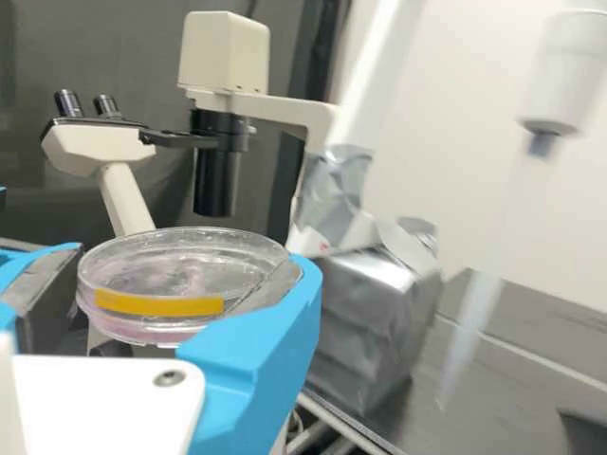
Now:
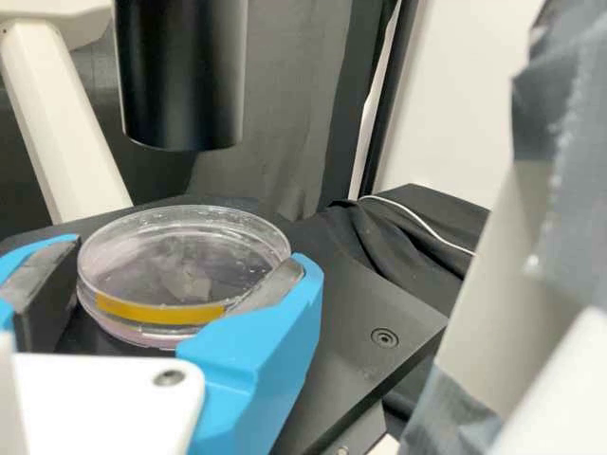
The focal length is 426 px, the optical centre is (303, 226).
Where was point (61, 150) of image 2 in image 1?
[132, 216]
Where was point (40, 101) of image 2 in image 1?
[121, 193]
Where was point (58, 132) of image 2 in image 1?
[130, 208]
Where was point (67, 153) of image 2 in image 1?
[135, 217]
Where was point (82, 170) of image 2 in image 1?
[141, 225]
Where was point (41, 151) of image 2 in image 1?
[121, 217]
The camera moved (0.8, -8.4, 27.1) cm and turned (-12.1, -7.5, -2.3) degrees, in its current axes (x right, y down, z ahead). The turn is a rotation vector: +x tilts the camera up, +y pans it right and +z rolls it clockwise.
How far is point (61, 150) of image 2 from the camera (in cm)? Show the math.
In image 1: (132, 216)
Lens distortion: small
Without the rotation = (132, 216) rotated by (12.1, 7.5, 2.3) degrees = (192, 121)
Disparity in x = 192 - 61 = 131 px
Pixels from centre = 192 - 303 = -111 px
Depth = (focal length * move right - pixels from centre * move ahead) / disparity = (426 * 0.8 - (-111) * 27.1) / 131 = (340.8 - (-3008.1)) / 131 = 3348.9 / 131 = 25.6 cm
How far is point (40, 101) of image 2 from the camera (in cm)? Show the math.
In image 1: (121, 193)
Lens distortion: small
Without the rotation = (121, 193) rotated by (12.1, 7.5, 2.3) degrees = (181, 97)
Disparity in x = 181 - 40 = 141 px
Pixels from centre = 181 - 303 = -122 px
Depth = (focal length * move right - pixels from centre * move ahead) / disparity = (426 * 0.8 - (-122) * 27.1) / 141 = (340.8 - (-3306.2)) / 141 = 3647 / 141 = 25.9 cm
